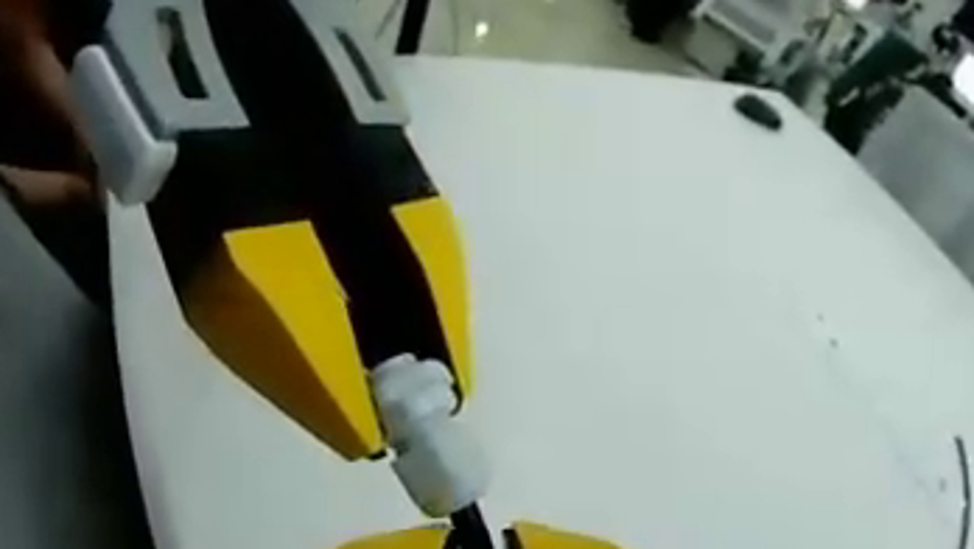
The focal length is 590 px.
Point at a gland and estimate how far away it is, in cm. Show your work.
Pixel: (415, 410)
Opposite edges: (390, 453), (458, 420)
Size in the image = sqrt((458 - 390)**2 + (453 - 420)**2) = 76 px
True size ~ 1.5 cm
Depth = focal length * true size / size in the image = 590 * 1.5 / 76 = 11.6 cm
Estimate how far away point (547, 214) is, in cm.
52.6
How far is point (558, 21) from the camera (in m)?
3.344
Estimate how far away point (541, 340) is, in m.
0.412
